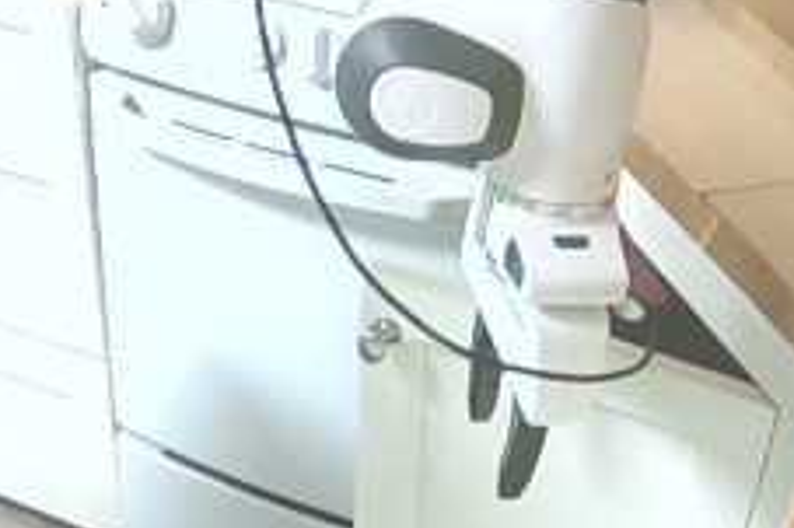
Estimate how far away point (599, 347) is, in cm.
81.1
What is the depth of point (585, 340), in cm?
80.7
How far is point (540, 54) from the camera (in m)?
0.761
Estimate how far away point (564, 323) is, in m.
0.803
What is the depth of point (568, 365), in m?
0.812
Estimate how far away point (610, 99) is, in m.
0.774
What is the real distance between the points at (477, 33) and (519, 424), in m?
0.253
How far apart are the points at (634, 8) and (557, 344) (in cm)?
19.2
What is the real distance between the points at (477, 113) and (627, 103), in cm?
8.9
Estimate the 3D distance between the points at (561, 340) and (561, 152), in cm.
10.9
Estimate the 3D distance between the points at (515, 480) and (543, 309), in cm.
16.4
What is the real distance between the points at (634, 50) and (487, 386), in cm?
28.9
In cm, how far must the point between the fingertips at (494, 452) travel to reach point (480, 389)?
4.7
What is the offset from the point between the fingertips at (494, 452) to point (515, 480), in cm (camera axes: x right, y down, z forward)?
1.1, 1.8, -4.2
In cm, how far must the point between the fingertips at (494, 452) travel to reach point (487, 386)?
4.9
